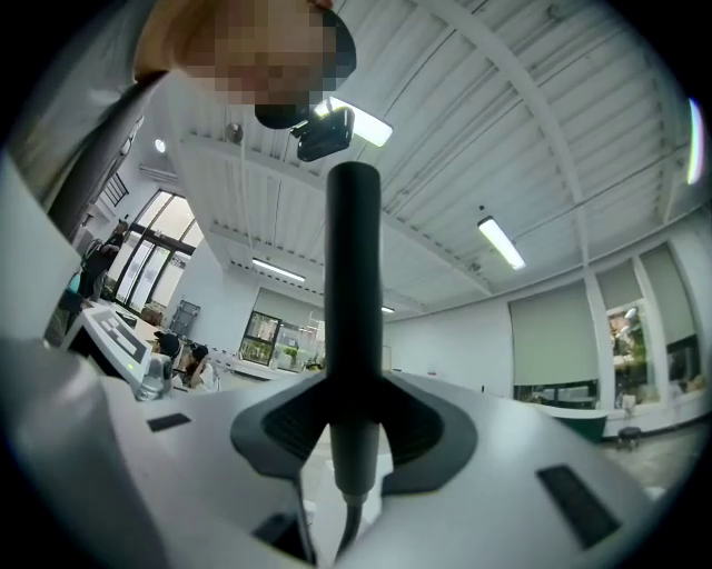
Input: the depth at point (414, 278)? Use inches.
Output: 126.5in.
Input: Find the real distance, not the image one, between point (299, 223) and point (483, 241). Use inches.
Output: 104.9in.
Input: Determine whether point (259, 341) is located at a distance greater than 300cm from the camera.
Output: Yes.
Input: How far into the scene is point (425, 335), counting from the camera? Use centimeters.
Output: 415.5cm.
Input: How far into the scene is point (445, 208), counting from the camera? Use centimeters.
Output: 170.2cm.
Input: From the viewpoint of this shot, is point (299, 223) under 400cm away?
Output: Yes.
